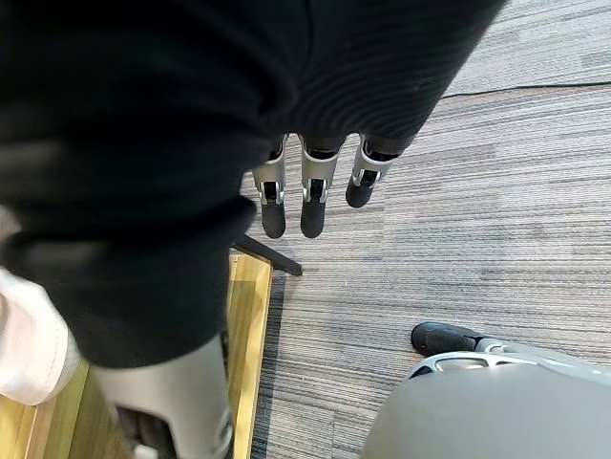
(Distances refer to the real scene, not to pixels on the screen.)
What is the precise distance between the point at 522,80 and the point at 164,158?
744 millimetres

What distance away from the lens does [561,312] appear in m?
0.44

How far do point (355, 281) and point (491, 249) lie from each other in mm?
245

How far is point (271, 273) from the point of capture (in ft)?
1.93

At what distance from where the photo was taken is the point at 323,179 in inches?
5.52

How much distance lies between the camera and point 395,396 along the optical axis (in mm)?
116

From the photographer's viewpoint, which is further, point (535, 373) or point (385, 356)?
point (385, 356)

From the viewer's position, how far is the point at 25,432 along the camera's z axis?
24.6 cm

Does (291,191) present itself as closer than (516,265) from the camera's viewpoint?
No

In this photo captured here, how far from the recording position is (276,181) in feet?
0.45

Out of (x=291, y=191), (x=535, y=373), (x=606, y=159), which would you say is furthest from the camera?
(x=291, y=191)

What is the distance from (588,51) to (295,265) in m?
0.69

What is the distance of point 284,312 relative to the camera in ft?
2.10

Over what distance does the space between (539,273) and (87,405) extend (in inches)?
25.05

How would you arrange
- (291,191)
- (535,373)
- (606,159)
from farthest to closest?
(291,191), (606,159), (535,373)

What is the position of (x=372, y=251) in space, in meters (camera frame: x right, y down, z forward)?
(0.155, 0.020, 0.590)

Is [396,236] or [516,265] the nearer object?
[516,265]

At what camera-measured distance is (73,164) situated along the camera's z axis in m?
0.04

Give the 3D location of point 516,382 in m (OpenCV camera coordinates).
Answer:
(0.075, 0.048, 0.098)

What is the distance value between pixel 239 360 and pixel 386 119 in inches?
21.82

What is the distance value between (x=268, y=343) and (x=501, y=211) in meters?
0.53

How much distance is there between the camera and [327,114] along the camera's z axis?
0.07 meters

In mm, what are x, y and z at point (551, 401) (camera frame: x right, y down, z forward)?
(78, 49, 87)
